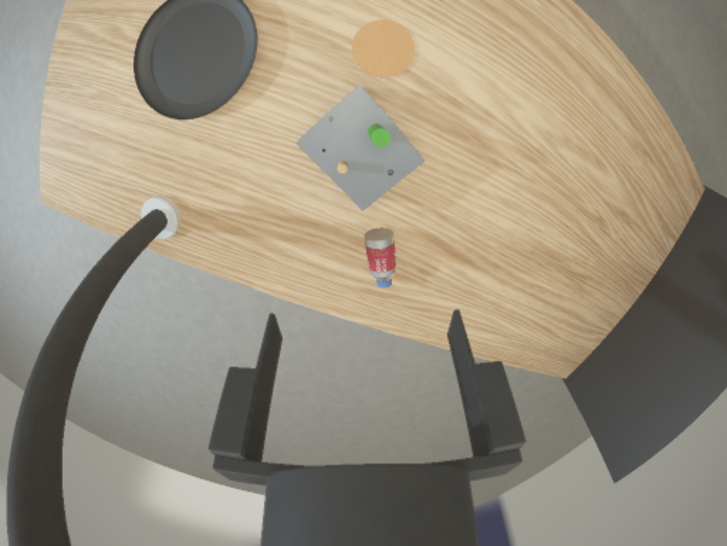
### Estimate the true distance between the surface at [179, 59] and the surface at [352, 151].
35.4 centimetres

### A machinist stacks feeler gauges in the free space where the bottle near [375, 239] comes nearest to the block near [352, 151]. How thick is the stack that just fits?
6.6 centimetres

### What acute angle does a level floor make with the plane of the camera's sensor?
33°

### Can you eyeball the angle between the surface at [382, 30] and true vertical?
90°

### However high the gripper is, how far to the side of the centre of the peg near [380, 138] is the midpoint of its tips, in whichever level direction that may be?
6.1 centimetres

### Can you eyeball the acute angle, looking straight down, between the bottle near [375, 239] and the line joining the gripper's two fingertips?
83°

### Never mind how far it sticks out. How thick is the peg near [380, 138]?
2.4 centimetres

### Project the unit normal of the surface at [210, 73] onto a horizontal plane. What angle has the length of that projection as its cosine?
90°

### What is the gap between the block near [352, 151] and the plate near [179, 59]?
13.2 centimetres

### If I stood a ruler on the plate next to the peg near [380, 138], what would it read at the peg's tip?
6.8 centimetres

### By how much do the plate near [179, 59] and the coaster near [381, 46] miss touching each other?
14.8 centimetres

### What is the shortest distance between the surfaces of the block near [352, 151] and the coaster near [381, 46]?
2.7 centimetres

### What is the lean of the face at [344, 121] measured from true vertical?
90°

